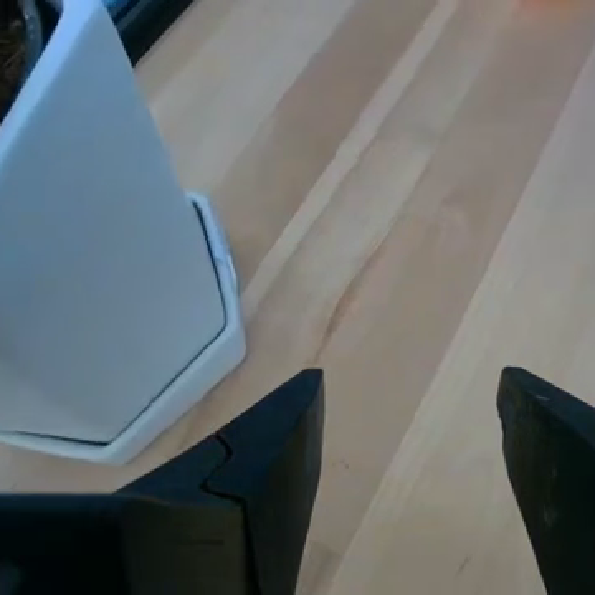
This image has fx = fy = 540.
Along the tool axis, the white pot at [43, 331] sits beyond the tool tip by 1.8 centimetres.
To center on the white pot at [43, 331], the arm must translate left.
